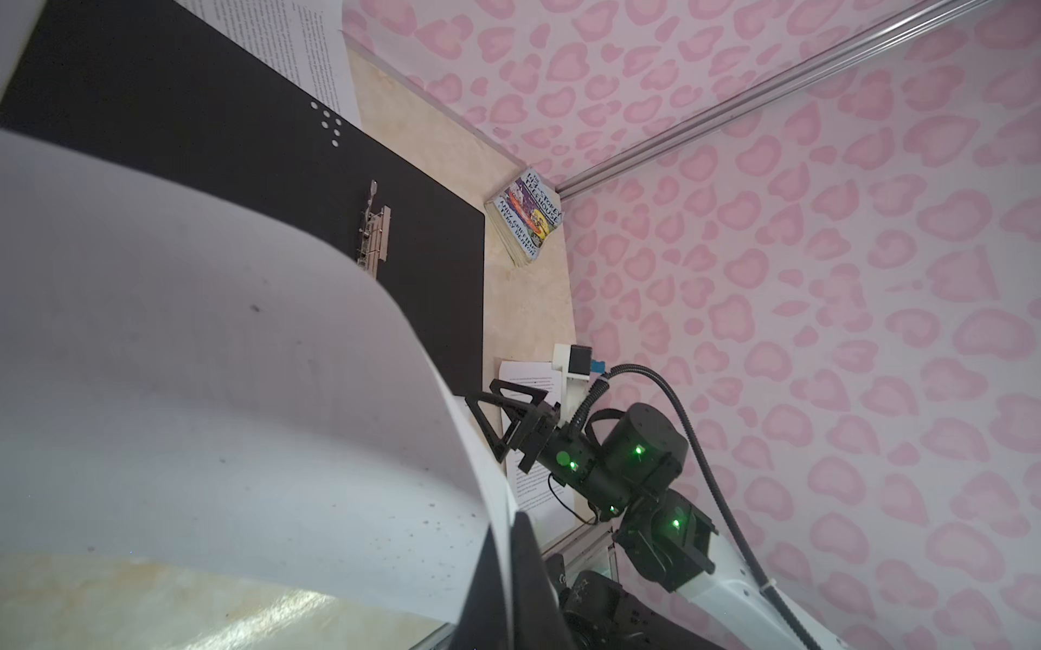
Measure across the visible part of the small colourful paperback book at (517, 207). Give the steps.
Actual span ≈ 13.0 cm
Edges: (503, 188), (545, 242)
Span in pixels = sqrt((545 - 503)^2 + (242 - 188)^2) = 68 px
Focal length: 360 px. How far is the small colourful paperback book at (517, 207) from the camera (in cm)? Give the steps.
Depth = focal length * actual span / span in pixels = 360 * 13.0 / 68 = 68.8 cm
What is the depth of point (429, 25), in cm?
51.4
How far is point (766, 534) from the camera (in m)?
0.658
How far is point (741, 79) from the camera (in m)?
0.667
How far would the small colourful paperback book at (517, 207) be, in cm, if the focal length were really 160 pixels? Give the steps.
Depth = focal length * actual span / span in pixels = 160 * 13.0 / 68 = 30.6 cm
